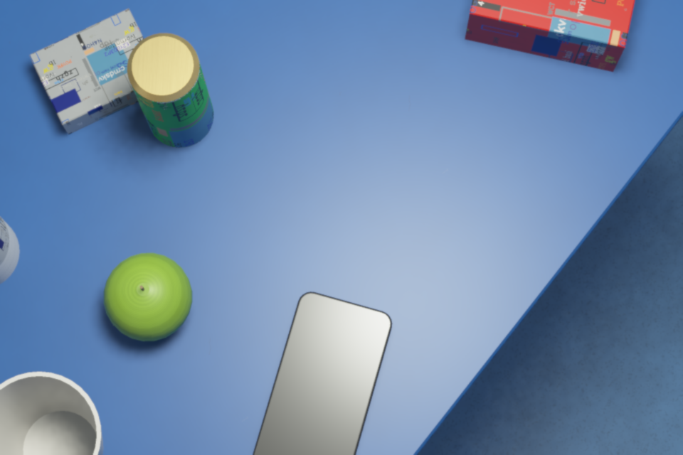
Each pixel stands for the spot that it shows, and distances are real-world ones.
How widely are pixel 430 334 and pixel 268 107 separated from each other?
22.5cm

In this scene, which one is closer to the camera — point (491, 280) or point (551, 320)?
point (491, 280)

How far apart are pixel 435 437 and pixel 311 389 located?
2.485ft

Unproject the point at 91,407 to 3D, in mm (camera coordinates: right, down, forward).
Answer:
(-178, 129, 1206)

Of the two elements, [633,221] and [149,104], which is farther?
[633,221]

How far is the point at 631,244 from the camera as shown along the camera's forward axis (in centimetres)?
208.7

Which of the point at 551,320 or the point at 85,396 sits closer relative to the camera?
the point at 85,396

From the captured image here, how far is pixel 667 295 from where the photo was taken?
6.802 ft

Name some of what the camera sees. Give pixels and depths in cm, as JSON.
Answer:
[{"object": "can", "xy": [171, 89], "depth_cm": 122.6}]

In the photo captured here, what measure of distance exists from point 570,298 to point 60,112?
2.997 feet

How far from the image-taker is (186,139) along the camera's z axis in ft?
4.37

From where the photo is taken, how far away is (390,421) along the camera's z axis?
4.287ft

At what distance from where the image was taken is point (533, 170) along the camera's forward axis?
1.35m

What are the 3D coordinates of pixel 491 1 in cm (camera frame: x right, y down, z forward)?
(11.6, -17.6, 131.3)

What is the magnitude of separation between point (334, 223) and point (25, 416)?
28.2 centimetres

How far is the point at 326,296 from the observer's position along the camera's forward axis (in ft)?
4.33

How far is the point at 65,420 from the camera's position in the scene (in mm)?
1305

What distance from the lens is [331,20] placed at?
137.8 centimetres
